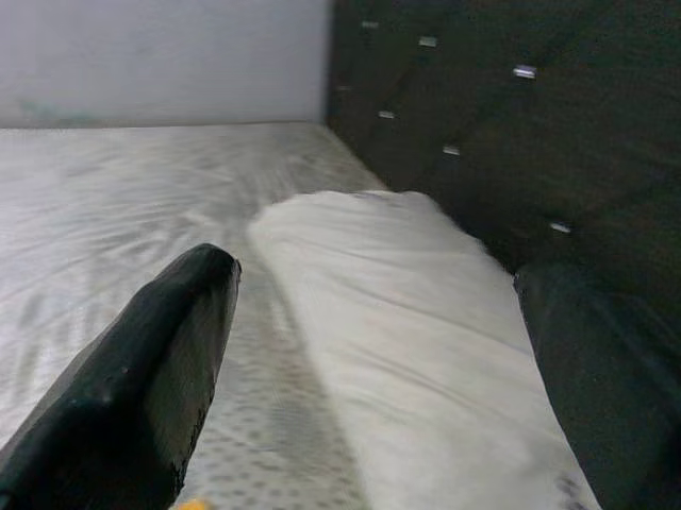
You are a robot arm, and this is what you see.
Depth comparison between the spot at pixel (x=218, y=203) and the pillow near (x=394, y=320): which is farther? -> spot at pixel (x=218, y=203)
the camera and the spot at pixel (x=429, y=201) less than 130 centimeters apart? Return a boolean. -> true
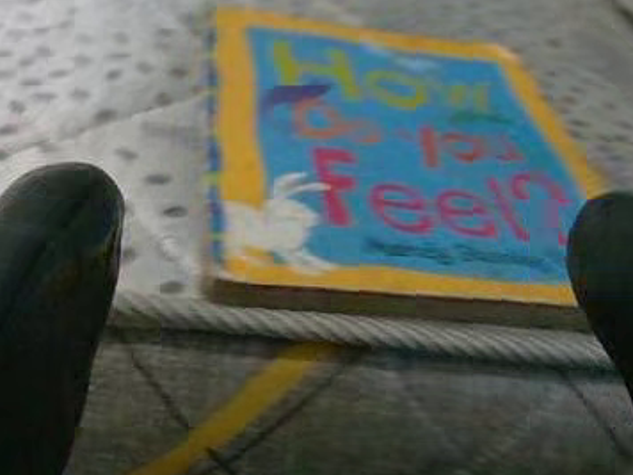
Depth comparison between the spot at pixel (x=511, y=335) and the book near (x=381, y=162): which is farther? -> book near (x=381, y=162)
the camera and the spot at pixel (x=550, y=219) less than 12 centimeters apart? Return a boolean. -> false
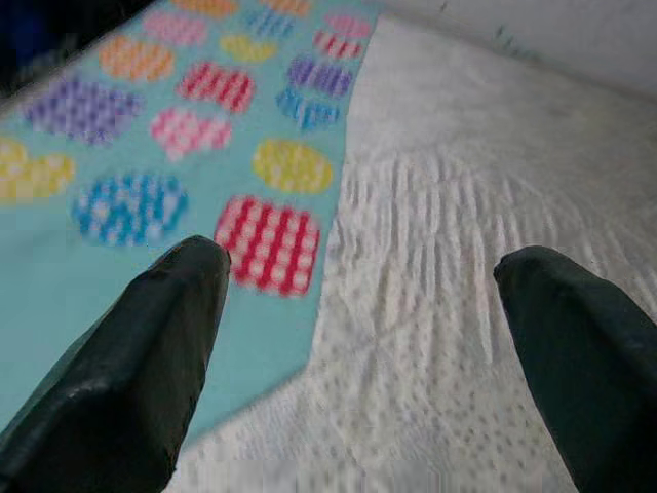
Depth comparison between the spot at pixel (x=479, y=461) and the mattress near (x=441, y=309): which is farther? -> mattress near (x=441, y=309)
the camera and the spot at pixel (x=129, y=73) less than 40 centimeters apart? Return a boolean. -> false
